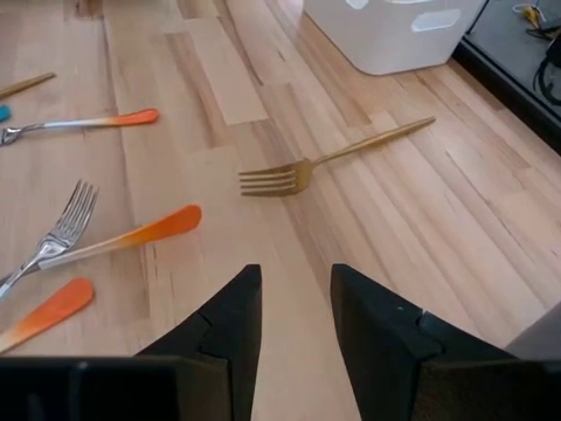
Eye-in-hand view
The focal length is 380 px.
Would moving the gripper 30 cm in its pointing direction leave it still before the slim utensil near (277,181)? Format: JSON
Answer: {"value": false}
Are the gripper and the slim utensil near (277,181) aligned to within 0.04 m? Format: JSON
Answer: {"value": true}
